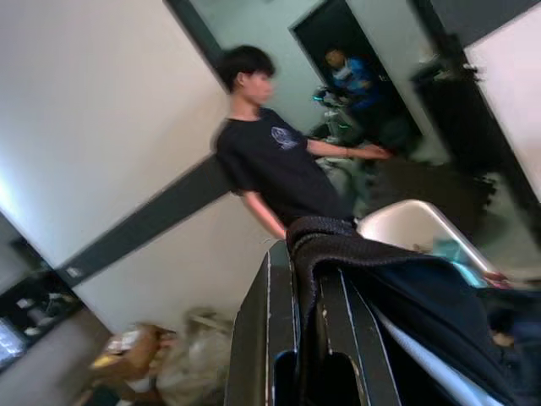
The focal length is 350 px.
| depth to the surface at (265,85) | 44 inches |
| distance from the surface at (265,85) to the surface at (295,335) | 45 inches |
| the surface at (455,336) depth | 4 inches |
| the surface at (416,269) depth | 4 inches |
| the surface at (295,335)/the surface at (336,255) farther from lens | the surface at (336,255) |
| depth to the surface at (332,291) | 3 inches |
